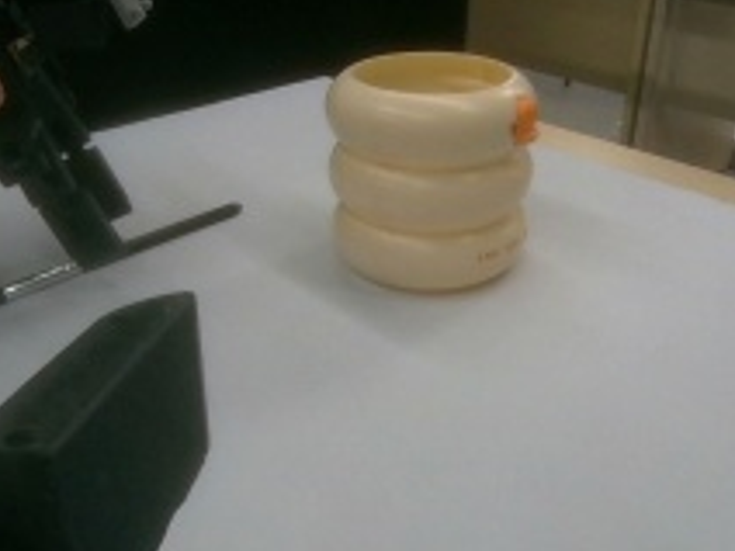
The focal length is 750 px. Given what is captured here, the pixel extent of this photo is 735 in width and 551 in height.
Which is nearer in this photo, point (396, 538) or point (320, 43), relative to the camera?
point (396, 538)

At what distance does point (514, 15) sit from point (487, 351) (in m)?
1.56

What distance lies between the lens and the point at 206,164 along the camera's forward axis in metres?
0.52

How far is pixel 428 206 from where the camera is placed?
1.127 ft

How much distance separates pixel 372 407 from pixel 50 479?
24.1 cm

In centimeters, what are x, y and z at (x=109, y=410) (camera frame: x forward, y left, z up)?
(7.4, 2.5, -1.3)

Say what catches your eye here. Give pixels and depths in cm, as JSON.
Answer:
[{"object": "holder", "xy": [431, 178], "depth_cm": 34.0}, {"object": "pen", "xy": [154, 233], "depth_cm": 42.9}]

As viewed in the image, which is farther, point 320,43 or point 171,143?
point 320,43

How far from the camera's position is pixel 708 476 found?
261mm

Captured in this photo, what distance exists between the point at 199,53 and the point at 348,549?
0.82 meters

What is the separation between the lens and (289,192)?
0.48 metres

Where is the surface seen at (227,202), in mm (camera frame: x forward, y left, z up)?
(469, 85, 45)

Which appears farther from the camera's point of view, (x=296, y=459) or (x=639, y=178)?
(x=639, y=178)

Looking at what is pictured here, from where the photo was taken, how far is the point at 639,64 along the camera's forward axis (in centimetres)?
156.7

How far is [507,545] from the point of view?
239 mm

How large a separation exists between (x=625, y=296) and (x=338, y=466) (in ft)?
0.59

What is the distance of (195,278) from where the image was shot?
1.280ft

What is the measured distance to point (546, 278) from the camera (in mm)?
383
